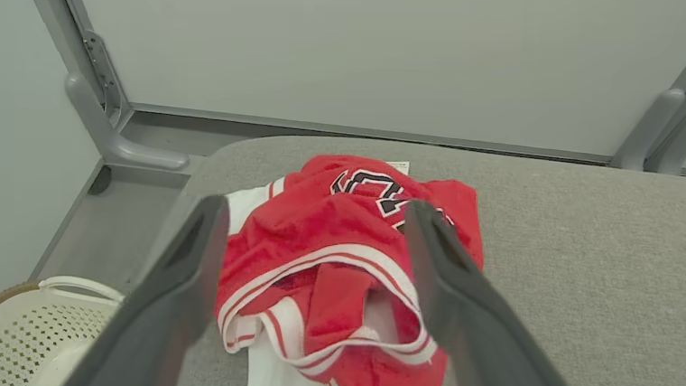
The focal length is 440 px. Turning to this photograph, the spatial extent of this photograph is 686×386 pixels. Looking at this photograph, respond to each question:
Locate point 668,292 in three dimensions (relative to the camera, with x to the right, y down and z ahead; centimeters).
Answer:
(24.2, 7.4, 34.4)

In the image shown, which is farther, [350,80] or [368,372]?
[350,80]

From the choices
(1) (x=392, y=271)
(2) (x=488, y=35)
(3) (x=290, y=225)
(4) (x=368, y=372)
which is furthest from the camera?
(2) (x=488, y=35)

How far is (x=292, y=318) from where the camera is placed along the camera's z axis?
231mm

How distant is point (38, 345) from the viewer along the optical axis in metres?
0.56

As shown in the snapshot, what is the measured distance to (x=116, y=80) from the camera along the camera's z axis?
80.5cm

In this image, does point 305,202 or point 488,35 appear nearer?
point 305,202

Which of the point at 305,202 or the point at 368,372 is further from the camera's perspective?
the point at 305,202

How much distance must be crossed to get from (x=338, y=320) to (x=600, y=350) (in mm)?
202

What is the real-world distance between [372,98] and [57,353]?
2.069 feet

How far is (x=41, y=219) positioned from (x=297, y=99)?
466 mm

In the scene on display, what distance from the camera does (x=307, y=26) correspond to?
0.69m

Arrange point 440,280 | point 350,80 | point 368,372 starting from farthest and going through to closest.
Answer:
1. point 350,80
2. point 368,372
3. point 440,280

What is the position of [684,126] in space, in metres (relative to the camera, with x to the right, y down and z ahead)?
(0.565, -0.111, 0.765)

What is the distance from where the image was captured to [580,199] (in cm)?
40.6

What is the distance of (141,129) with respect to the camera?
2.848 feet

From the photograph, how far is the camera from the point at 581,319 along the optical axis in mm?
324

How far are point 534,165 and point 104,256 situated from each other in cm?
64.7

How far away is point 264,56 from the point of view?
74.3cm

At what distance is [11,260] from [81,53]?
36.9cm

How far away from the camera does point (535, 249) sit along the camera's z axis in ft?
1.19

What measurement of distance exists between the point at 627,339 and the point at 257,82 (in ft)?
2.17

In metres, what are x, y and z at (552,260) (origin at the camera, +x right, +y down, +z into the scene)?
(0.162, 0.052, 0.357)
